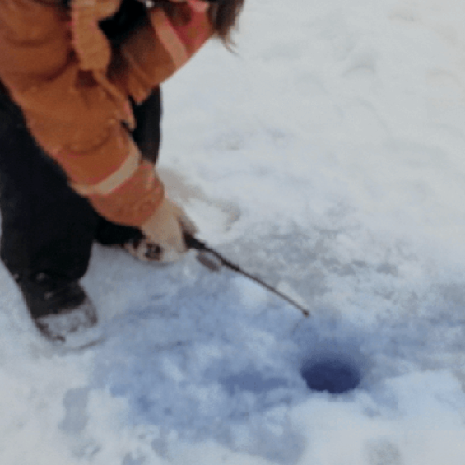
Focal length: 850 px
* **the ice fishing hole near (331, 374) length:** 16 cm.
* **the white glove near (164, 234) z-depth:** 212 cm.
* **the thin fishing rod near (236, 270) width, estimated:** 2 cm.
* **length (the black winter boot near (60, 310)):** 27 cm.
